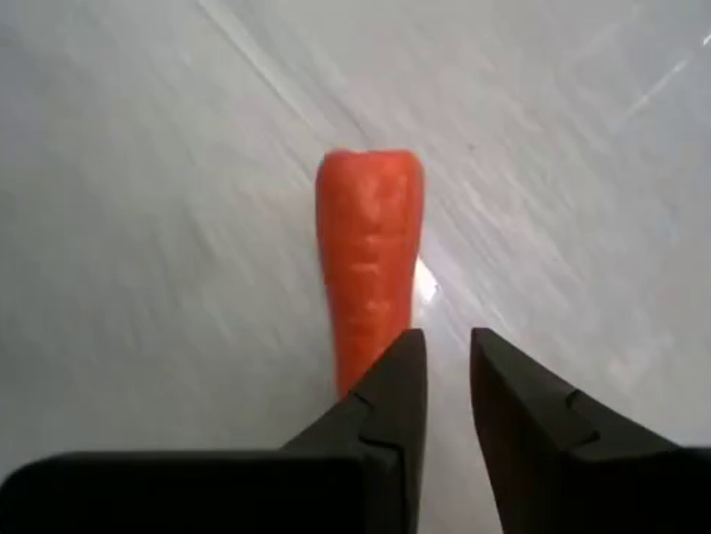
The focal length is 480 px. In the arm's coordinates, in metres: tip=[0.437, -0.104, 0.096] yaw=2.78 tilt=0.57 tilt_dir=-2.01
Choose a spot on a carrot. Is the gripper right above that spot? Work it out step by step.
Carrot: at (368, 258)
Spot straight below the gripper: (418, 363)
Error right in the picture ≈ -0.020 m
Error up in the picture ≈ 0.034 m
Picture right, in the arm's axes = (cos(yaw), sin(yaw)) = (cos(2.78), sin(2.78)) = (-0.935, 0.354)
Picture up, in the arm's axes = (-sin(yaw), cos(yaw)) = (-0.354, -0.935)
Move = error right · picture right + error up · picture up = -0.020 · (-0.935, 0.354) + 0.034 · (-0.354, -0.935) = (0.007, -0.039) m
Goal = tip + move = (0.437, -0.104) + (0.007, -0.039) = (0.444, -0.143) m
Distance to move = √(0.007² + (-0.039)²) = 0.040 m
Lined up (within 0.02 m)? 0.040 ≥ 0.02, so no
